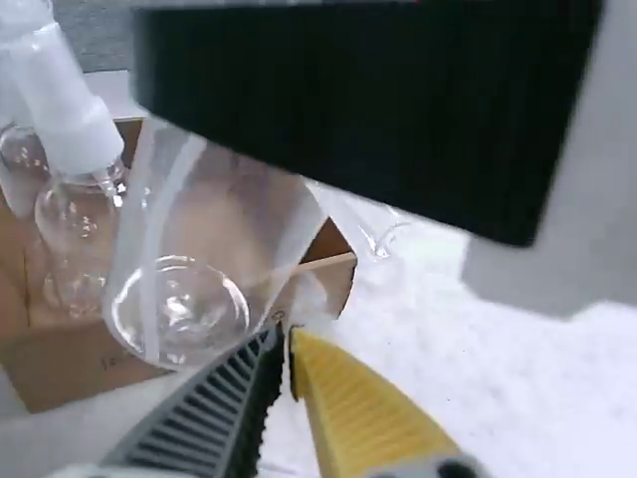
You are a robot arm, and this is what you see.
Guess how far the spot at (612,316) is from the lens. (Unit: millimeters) 283 millimetres.
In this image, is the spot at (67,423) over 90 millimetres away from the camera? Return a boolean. True
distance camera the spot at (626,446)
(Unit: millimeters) 216 millimetres.
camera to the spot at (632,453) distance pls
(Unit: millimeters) 215 millimetres.
